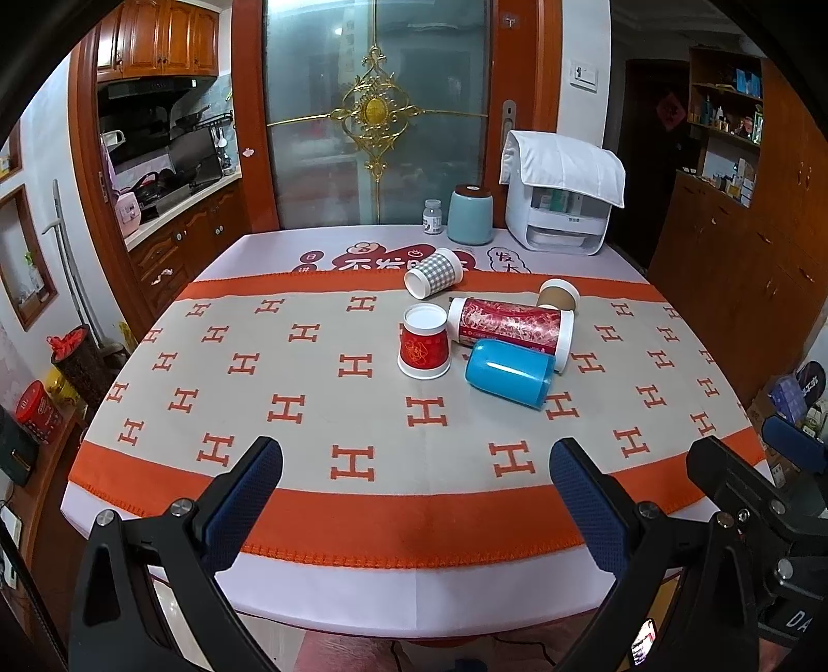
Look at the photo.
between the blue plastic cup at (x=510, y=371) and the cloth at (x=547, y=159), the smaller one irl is the blue plastic cup.
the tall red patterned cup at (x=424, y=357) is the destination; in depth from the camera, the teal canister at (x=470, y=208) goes closer
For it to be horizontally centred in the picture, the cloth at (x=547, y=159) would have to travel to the left.
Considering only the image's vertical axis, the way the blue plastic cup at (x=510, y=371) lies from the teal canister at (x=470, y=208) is down.
